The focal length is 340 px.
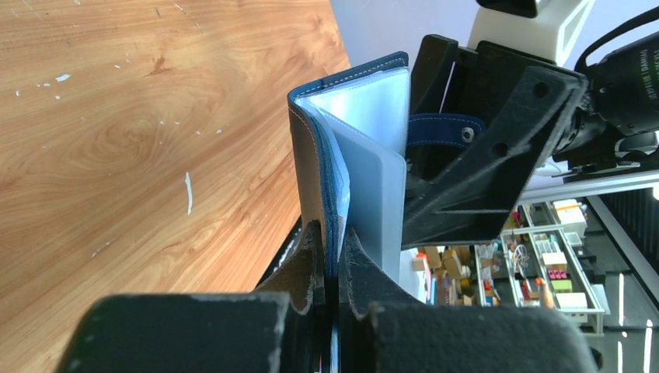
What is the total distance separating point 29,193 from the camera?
0.17m

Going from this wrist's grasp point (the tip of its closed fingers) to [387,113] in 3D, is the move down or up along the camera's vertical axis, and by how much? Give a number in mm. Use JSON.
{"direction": "up", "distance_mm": 56}

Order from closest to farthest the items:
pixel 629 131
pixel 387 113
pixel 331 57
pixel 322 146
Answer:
pixel 322 146
pixel 387 113
pixel 629 131
pixel 331 57

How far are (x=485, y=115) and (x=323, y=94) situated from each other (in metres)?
0.11

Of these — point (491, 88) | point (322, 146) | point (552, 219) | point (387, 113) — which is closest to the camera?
point (322, 146)

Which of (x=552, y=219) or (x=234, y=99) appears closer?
(x=234, y=99)

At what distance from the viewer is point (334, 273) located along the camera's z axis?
0.09 meters

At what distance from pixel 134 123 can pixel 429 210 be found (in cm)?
20.3

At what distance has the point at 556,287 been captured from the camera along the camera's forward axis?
3.94m

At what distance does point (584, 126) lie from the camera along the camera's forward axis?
0.732ft

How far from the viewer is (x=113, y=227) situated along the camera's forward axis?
20.5 centimetres

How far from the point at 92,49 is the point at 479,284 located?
470.5 centimetres

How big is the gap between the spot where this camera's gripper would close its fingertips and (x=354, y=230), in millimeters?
21

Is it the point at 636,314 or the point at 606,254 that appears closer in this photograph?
the point at 636,314

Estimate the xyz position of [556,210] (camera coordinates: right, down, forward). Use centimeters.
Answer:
(309.1, 28.5, 467.1)

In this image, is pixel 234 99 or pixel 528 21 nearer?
pixel 528 21

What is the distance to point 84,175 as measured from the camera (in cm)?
19.5

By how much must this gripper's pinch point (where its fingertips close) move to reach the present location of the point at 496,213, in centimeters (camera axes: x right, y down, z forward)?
(9.5, -0.4, 4.5)

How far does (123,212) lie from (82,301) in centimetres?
5.6

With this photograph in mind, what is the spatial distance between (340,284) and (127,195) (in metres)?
0.19

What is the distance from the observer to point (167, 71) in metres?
0.26

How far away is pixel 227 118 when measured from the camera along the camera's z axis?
321 mm

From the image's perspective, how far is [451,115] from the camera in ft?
0.65

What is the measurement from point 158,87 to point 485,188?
240 millimetres

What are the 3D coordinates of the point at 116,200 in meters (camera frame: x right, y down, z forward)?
(-0.138, 0.007, 0.210)

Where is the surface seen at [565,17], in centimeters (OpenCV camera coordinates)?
(11.5, -8.6, 16.6)

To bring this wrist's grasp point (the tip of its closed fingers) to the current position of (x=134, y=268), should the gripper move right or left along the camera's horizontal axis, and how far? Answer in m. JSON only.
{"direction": "left", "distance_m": 0.127}
